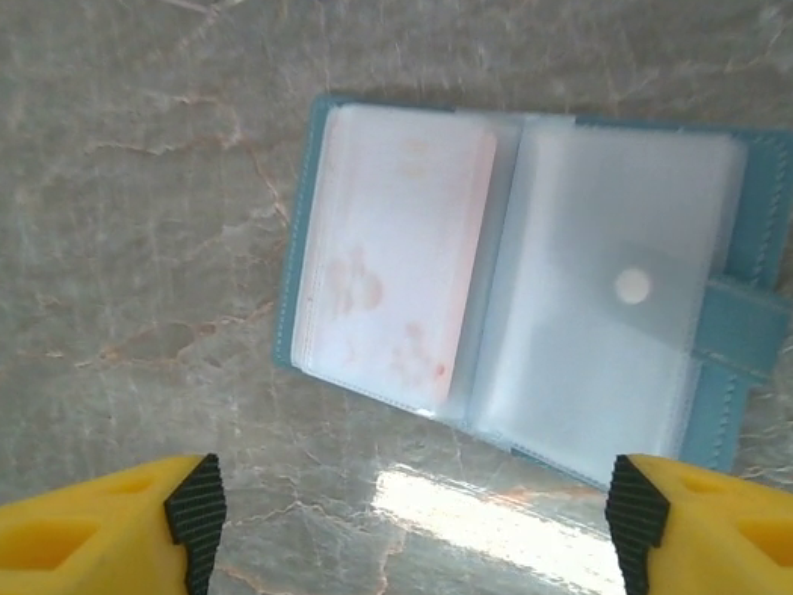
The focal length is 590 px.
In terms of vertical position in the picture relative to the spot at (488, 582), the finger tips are further up.
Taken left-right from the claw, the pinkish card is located 0.007 m to the left.
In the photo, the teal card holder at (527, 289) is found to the right of the gripper.
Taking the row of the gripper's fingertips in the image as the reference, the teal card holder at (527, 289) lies above it.
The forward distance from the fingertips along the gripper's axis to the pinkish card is 0.106 m.
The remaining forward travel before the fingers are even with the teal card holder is 0.084 m.
